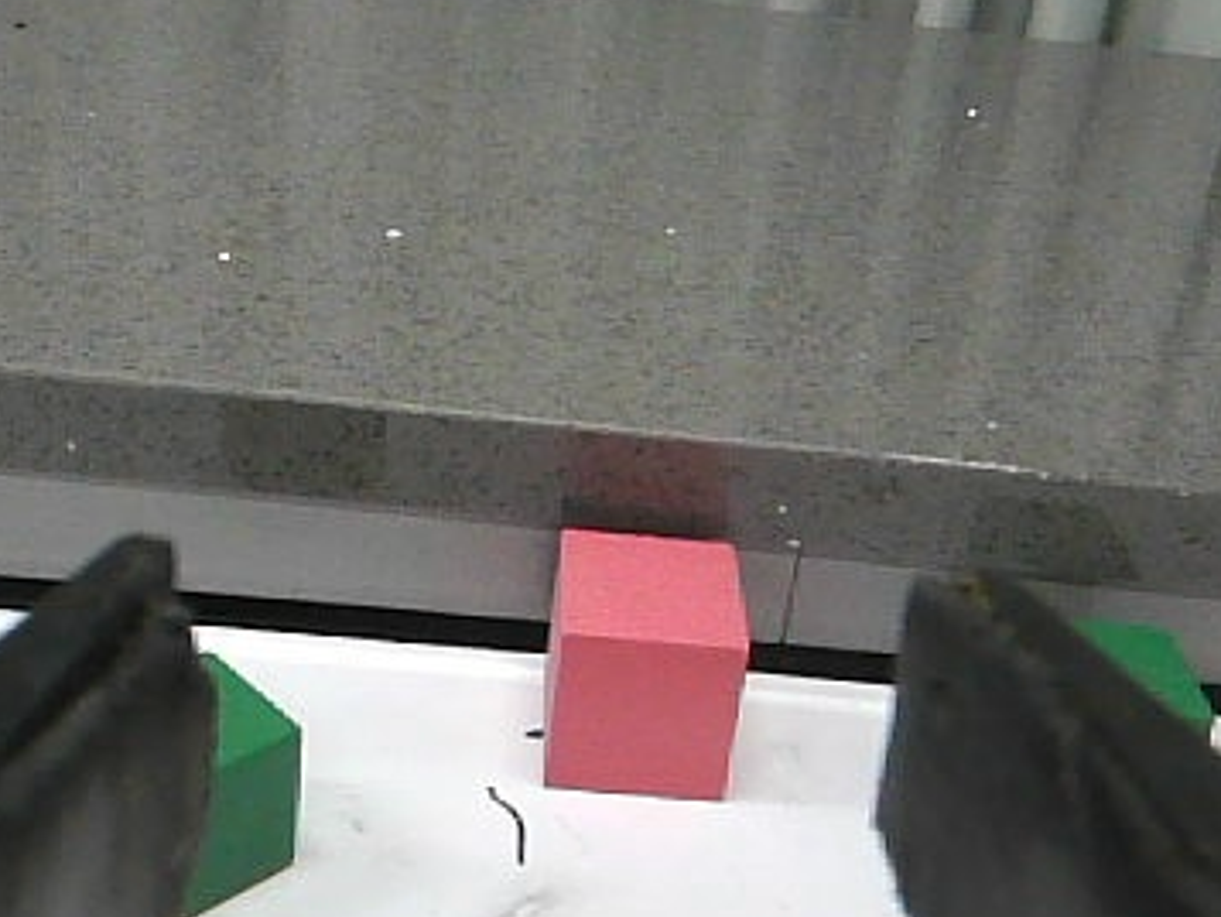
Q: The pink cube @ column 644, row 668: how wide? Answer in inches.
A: 2.4
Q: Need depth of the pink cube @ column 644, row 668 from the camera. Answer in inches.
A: 20.6
